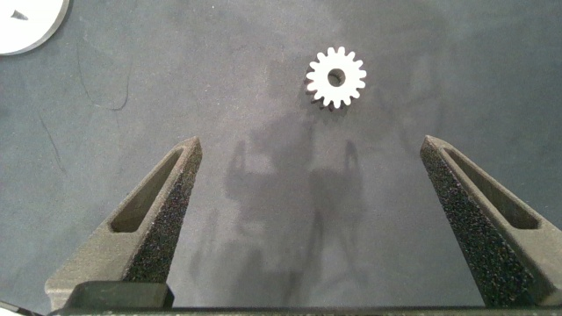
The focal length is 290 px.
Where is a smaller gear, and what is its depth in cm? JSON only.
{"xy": [336, 75], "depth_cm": 26.0}
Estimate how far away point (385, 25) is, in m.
0.263
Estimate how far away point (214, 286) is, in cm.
29.2
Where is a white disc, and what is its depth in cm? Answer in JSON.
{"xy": [32, 17], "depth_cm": 25.1}
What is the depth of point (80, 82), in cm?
26.7
